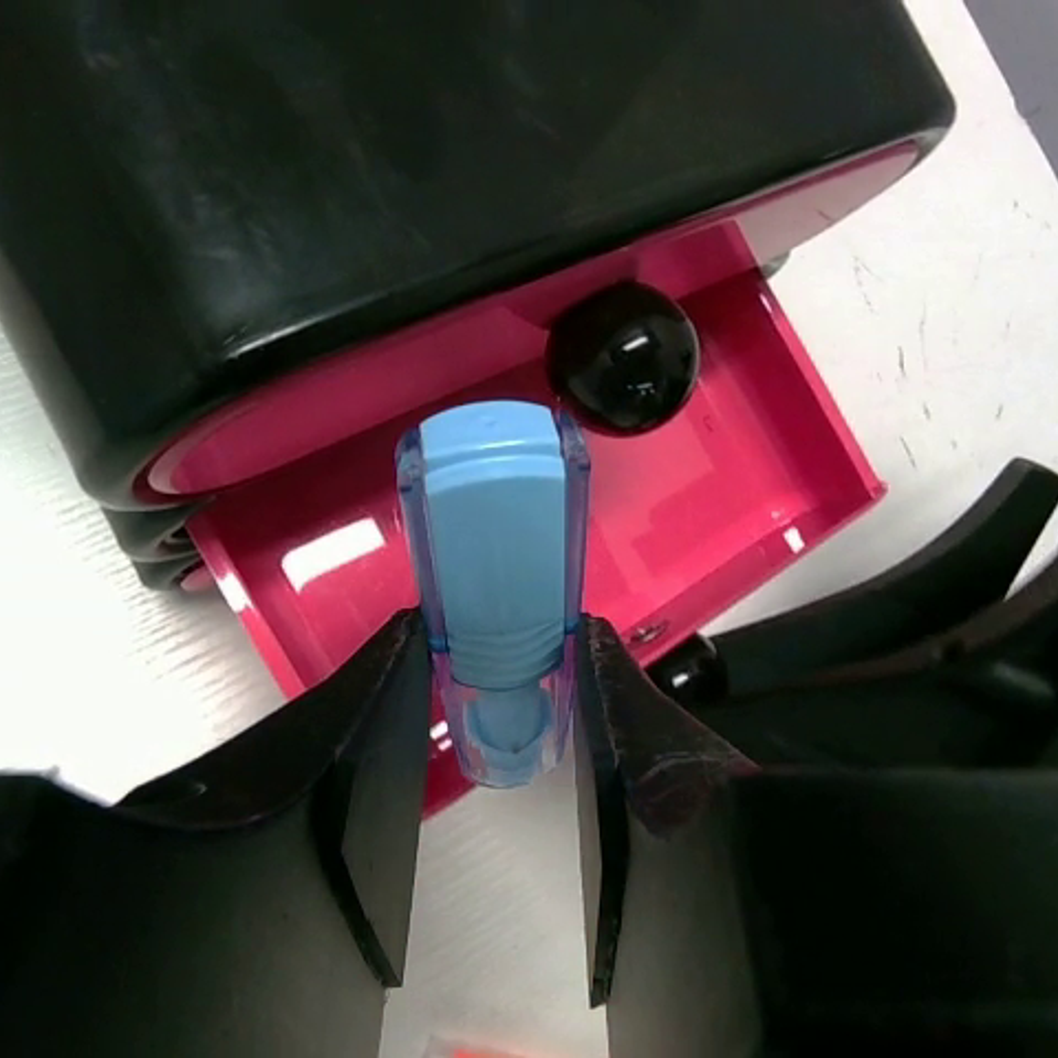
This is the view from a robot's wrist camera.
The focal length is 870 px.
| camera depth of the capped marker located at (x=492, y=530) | 4.8 in |
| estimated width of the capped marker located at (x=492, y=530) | 1.0 in |
